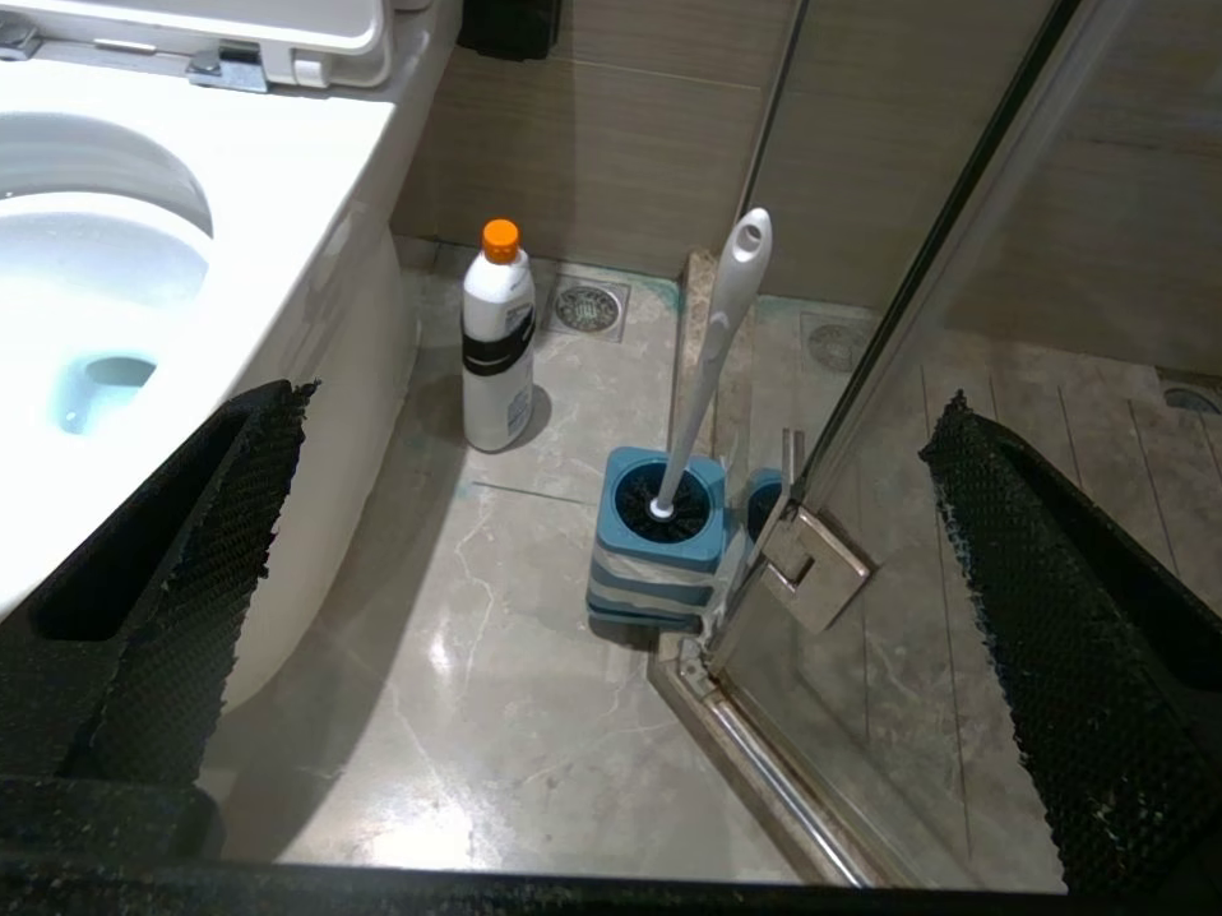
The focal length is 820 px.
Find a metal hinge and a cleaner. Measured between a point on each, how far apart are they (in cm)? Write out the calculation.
Metal hinge: at (817, 573), depth ~ 48.2 cm
Cleaner: at (496, 343), depth ~ 76.4 cm
Offset in the image plane ~ 26.8 cm
Depth offset = 76.4 - 48.2 = 28.2 cm
Straight-line distance = sqrt(offset in the image plane**2 + depth offset**2) = sqrt(26.8**2 + 28.2**2) = 38.9 cm
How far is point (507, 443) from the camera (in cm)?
89.6
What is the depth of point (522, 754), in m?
0.710
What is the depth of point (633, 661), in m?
0.764
